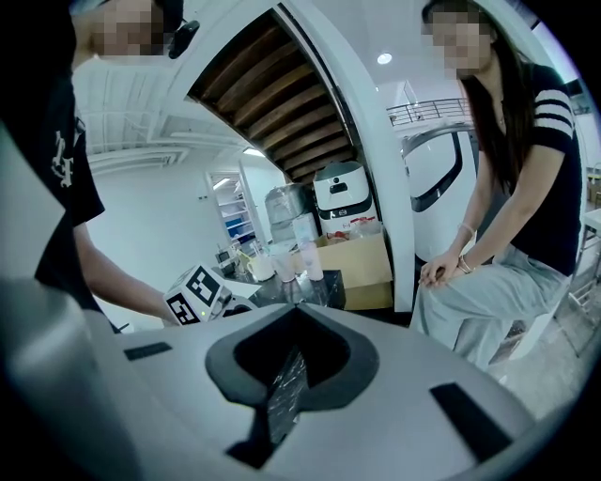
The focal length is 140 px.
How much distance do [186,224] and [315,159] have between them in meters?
2.55

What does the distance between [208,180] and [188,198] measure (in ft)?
1.97

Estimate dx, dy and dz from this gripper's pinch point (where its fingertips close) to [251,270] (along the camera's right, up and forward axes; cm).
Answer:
(-22.1, -10.5, 52.9)

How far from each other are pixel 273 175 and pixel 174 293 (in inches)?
186.08

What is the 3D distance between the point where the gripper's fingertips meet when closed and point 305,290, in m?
0.36

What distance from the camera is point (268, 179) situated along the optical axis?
13.381 feet

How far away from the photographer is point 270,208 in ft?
5.92

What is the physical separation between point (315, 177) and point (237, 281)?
4.106 feet

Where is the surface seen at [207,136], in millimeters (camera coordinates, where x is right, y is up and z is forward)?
(-1496, 1608, 1765)

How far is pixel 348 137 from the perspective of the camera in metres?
1.73

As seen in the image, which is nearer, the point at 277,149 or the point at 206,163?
the point at 277,149

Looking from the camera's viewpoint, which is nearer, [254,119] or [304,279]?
[304,279]

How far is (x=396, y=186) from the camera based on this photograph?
507 millimetres

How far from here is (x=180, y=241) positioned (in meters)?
1.97

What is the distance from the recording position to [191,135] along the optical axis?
1.54m

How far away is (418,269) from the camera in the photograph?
2.570 ft

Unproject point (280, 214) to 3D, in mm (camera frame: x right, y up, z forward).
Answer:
(-248, 274, 1769)

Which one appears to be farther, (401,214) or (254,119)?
(254,119)

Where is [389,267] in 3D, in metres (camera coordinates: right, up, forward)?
(0.455, -0.158, 0.645)

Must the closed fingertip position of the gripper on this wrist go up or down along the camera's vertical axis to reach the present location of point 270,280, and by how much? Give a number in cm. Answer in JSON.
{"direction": "down", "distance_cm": 13.6}

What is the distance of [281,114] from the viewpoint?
143.4 cm

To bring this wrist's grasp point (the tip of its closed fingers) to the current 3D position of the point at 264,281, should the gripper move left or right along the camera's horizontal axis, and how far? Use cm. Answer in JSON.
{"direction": "left", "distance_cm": 14.8}

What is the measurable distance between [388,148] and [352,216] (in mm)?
826

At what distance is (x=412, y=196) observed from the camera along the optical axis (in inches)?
31.12

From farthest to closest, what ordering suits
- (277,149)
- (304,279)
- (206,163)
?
(206,163) > (277,149) > (304,279)

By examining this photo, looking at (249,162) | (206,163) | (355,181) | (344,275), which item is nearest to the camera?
(344,275)

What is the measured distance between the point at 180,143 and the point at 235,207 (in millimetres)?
3672
